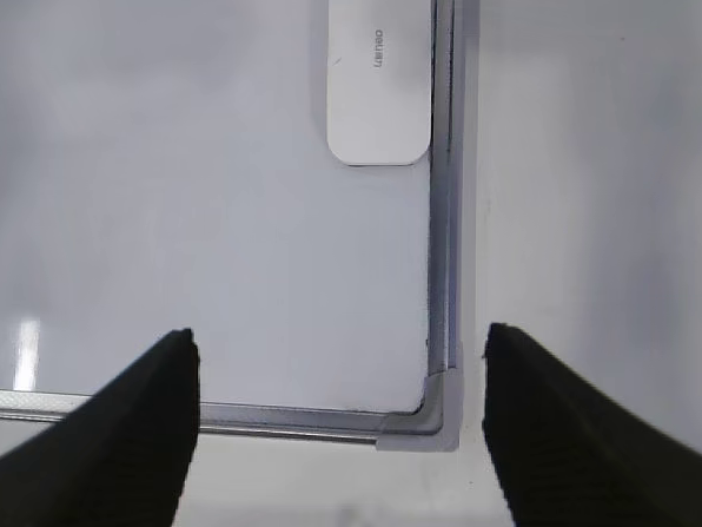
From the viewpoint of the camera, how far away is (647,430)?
0.083 m

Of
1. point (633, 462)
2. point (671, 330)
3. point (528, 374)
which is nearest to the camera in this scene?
point (633, 462)

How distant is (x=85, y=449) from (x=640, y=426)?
2.99 inches

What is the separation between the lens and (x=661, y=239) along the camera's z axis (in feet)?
1.161

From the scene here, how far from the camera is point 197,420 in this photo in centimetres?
11.9

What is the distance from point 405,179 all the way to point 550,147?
9.3cm

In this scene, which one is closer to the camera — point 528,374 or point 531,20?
point 528,374

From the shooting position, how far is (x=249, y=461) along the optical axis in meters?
0.358

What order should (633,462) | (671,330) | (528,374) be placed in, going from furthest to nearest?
(671,330), (528,374), (633,462)

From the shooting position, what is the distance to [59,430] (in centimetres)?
8.1

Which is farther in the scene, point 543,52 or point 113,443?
point 543,52

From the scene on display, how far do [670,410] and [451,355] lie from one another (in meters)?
0.129

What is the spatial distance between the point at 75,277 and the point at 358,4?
250mm

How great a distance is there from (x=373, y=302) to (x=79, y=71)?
0.253 metres

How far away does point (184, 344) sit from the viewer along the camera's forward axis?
0.109 m

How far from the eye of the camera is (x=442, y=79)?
1.191 ft

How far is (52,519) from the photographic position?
0.204 feet

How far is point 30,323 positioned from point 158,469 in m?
0.324

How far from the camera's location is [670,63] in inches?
14.32

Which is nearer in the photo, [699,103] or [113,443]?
[113,443]

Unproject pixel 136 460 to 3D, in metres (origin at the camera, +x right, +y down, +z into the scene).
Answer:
(-0.032, 0.029, 0.088)

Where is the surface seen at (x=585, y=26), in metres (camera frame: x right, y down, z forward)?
(0.151, -0.152, 0.370)

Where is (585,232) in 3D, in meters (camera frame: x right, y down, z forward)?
(0.144, -0.019, 0.358)
